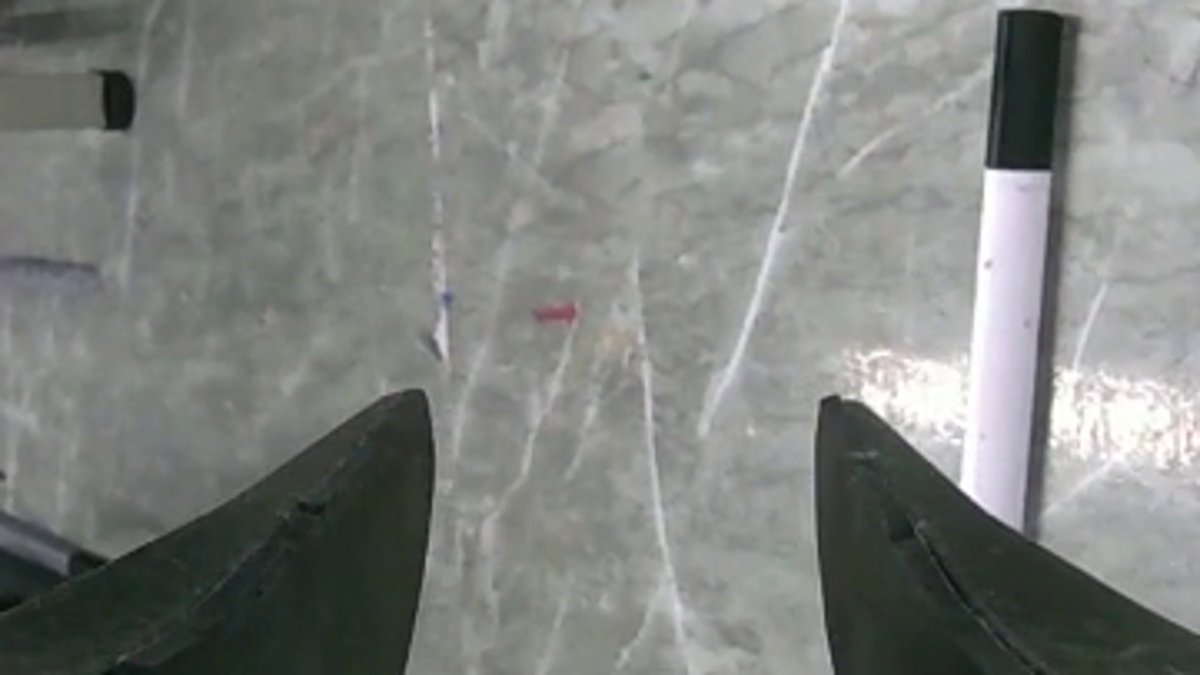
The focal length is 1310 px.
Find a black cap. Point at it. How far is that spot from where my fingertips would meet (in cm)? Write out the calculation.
Where the fingertips would meet: at (615, 430), depth: about 14.9 cm
Black cap: at (1032, 34), depth: about 24.6 cm
Forward = object depth - fingertip depth = 24.6 - 14.9 = 9.7 cm
Right of the fingertips: about 7.5 cm
Down from the fingertips: about -6.2 cm
Total distance = sqrt(forward^2 + right^2 + down^2) = sqrt(9.7^2 + 7.5^2 + (-6.2)^2) = 13.7 cm
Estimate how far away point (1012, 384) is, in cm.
25.7
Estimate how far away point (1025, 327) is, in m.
0.255
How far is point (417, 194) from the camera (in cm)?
38.5
